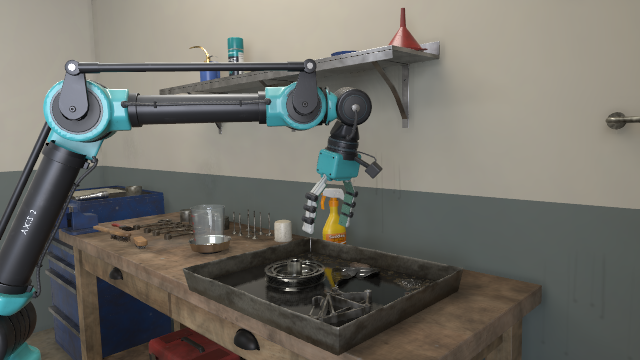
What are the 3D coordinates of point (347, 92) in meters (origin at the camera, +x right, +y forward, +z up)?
(0.052, 0.853, 0.167)

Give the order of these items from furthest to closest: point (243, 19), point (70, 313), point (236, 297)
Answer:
point (70, 313), point (243, 19), point (236, 297)

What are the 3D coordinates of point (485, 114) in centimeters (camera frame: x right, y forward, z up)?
(45.9, 124.2, 18.2)

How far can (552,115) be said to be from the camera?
3.680 feet

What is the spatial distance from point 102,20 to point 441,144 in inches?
106.72

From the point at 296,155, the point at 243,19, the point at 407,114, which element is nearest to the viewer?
the point at 407,114

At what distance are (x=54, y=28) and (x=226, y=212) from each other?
1961 mm

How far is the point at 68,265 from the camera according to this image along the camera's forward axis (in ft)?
8.090

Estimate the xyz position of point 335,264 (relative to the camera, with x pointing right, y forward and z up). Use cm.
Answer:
(4.7, 135.5, -25.6)

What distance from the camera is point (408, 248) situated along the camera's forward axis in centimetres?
146.0

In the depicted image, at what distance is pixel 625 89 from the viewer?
1010mm

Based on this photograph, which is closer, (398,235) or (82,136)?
(82,136)

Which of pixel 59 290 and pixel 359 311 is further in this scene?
pixel 59 290

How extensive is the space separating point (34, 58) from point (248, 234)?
86.67 inches

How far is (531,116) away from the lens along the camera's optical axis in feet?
3.795

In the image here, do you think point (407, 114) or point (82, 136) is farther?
point (407, 114)

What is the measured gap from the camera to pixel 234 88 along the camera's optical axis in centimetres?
198.1

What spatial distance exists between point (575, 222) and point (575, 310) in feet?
0.732

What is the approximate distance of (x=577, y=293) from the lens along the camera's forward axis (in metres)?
1.117

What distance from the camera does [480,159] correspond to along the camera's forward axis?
1263mm

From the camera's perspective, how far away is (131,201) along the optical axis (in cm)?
250.9

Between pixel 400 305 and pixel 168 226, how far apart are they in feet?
4.458

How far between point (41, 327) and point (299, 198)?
7.855 ft
